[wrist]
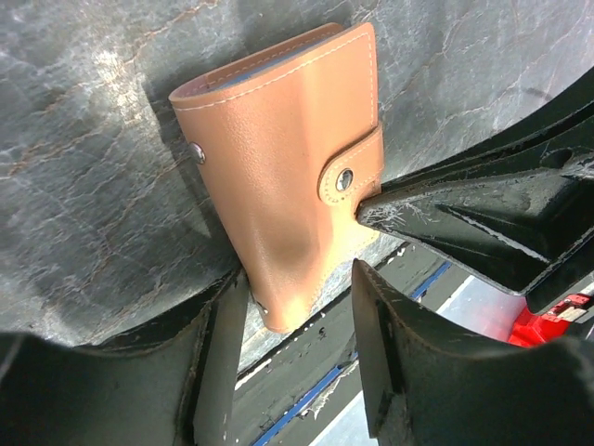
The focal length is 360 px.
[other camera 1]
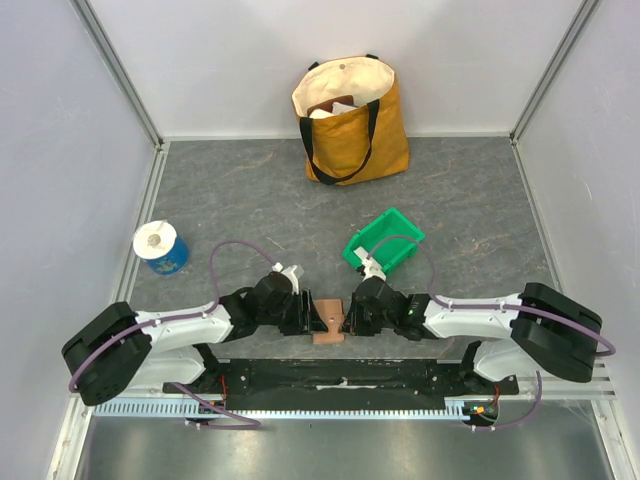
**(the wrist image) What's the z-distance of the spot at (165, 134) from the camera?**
10.8 centimeters

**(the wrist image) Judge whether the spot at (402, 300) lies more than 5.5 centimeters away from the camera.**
yes

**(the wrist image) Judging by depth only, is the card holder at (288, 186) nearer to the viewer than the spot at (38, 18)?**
no

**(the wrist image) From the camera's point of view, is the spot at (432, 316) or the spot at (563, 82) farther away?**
the spot at (563, 82)

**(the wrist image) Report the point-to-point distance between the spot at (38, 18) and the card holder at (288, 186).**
7.7 centimeters

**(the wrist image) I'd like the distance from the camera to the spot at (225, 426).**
10.7 centimeters

